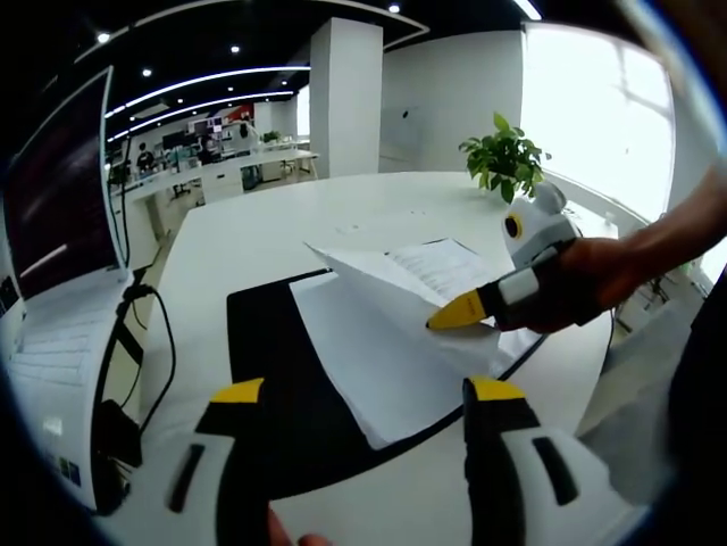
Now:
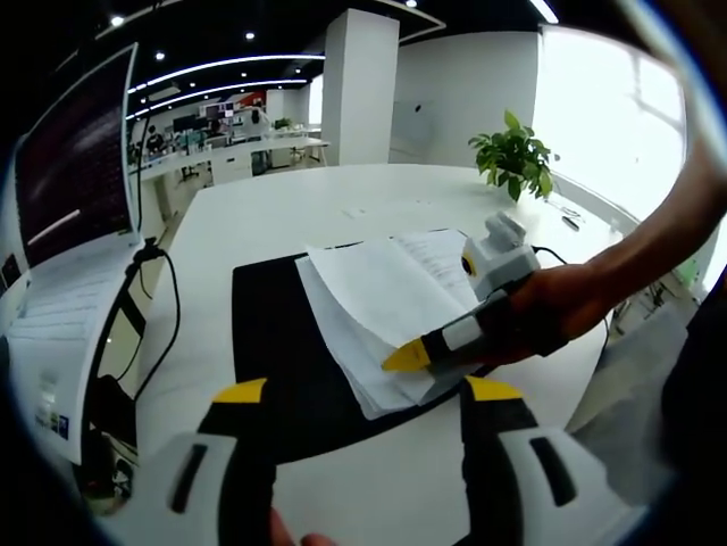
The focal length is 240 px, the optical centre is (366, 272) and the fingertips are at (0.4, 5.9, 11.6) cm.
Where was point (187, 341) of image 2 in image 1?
[188, 374]
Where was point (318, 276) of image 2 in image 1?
[314, 302]
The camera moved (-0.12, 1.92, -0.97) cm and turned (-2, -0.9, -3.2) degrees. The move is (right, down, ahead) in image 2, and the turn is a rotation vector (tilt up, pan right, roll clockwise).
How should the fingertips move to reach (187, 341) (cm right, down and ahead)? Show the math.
Same point in image 1: (188, 374)
Lens distortion: too large to triangulate
Estimated depth ≈ 23.8 cm
Right of the camera ≈ -23.1 cm
Down from the camera ≈ 8.9 cm
Offset = (right, down, depth) − fingertips = (-23.1, 8.9, 23.8) − (0.4, 5.9, 11.6) = (-23.5, 3.0, 12.2) cm
Would closing now pinch that exact spot? no
